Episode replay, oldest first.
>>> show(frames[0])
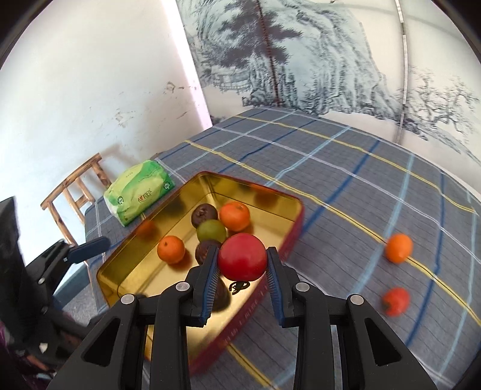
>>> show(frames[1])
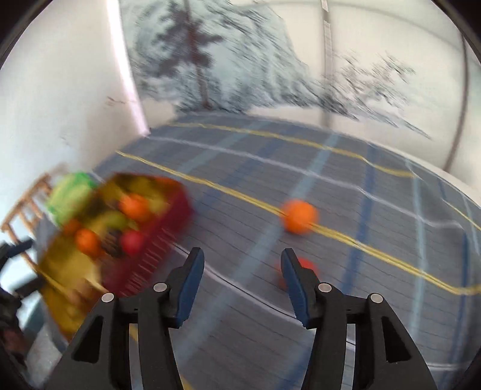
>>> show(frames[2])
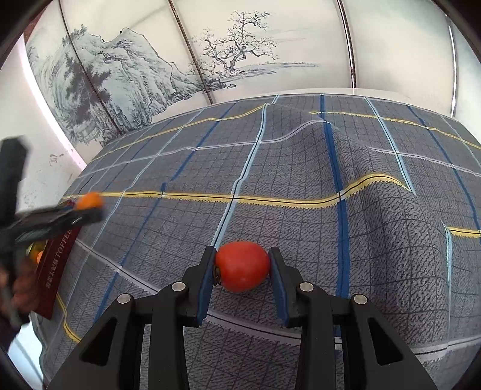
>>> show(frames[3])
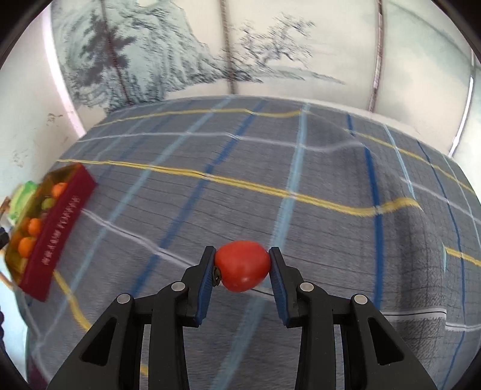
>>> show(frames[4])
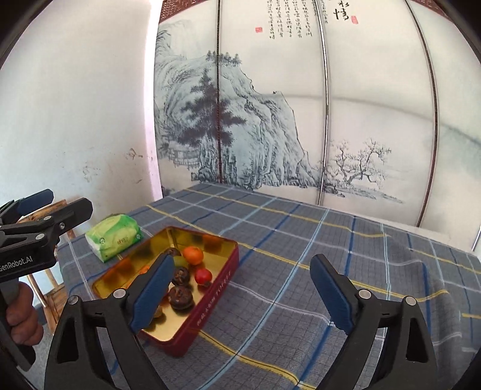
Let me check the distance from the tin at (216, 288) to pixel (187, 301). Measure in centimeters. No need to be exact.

5 centimetres

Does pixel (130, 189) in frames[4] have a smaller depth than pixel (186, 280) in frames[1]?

no

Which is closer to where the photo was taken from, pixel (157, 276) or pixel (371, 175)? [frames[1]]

pixel (157, 276)

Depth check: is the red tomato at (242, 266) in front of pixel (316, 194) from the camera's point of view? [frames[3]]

yes

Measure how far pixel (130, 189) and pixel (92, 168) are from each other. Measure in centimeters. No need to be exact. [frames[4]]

31 centimetres

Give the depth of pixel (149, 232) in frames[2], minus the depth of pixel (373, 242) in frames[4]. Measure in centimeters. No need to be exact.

-21 centimetres

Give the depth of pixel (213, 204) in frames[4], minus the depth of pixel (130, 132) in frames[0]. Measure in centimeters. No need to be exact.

-18 centimetres

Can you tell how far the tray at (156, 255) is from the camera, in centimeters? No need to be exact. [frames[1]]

18 centimetres

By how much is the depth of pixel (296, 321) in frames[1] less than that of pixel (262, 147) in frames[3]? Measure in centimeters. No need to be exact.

13 centimetres

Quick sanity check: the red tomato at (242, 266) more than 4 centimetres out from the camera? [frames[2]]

yes

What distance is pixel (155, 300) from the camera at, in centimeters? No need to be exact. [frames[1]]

6 centimetres

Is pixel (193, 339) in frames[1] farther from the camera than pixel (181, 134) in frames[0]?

no

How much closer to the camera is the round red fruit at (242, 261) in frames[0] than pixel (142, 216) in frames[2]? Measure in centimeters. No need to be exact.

10 centimetres

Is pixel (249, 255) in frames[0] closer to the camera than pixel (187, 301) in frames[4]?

yes

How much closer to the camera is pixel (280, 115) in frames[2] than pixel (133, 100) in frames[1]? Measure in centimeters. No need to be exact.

60 centimetres

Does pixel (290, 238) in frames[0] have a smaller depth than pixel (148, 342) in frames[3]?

no

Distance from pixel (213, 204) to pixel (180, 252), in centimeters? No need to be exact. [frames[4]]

27 centimetres

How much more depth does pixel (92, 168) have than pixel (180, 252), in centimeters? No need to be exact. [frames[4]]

40 centimetres

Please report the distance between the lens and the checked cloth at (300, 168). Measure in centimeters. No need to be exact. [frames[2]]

18 centimetres

